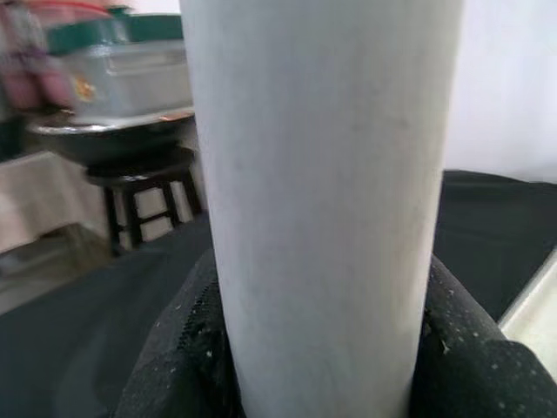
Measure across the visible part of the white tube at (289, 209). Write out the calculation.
Actual size ≈ 3.8 cm
Endpoints: (208, 209), (437, 209)
Apparent size = 437 - 208 = 229 px
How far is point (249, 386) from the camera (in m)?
0.061
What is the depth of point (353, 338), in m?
0.054
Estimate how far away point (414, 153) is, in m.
0.052
